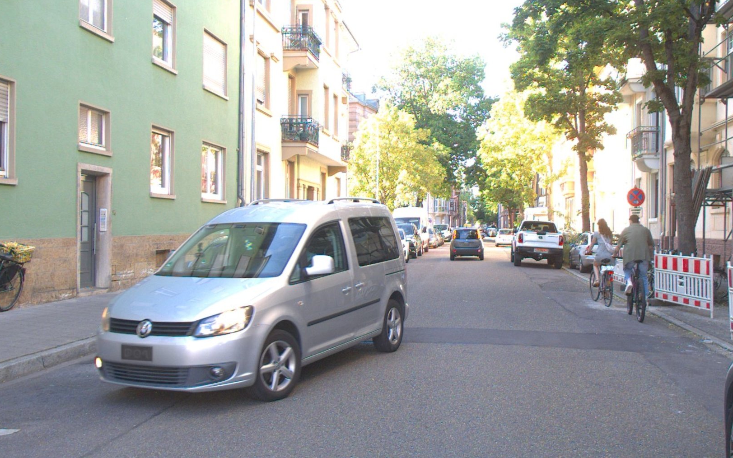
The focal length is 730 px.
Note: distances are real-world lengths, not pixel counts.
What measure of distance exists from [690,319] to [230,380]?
950cm

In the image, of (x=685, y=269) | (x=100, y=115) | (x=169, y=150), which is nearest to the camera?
(x=685, y=269)

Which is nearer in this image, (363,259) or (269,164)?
(363,259)

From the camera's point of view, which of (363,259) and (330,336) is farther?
(363,259)

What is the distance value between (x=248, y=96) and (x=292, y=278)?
59.4ft

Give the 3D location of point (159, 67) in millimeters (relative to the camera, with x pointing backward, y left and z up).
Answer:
(-17500, 4913, 3645)

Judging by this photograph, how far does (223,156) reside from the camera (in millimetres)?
22180

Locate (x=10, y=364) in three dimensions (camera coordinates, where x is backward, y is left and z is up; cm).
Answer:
(-824, 395, -143)

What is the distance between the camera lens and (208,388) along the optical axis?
6529 mm

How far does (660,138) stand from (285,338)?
85.3ft

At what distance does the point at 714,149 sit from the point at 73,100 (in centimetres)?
1878

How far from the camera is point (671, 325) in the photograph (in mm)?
12240

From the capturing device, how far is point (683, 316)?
13.2 meters

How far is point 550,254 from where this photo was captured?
29070mm

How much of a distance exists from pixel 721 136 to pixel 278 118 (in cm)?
1541

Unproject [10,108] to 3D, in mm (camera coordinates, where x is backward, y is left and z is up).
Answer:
(-12162, 5840, 1891)

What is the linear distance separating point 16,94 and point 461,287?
1108cm

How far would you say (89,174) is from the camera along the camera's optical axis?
14789 millimetres

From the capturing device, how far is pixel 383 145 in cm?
5841

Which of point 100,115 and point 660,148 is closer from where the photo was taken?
point 100,115

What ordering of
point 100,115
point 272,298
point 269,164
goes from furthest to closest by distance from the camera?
point 269,164 > point 100,115 > point 272,298

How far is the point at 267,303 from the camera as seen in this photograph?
256 inches

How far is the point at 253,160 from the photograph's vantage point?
23.9 meters
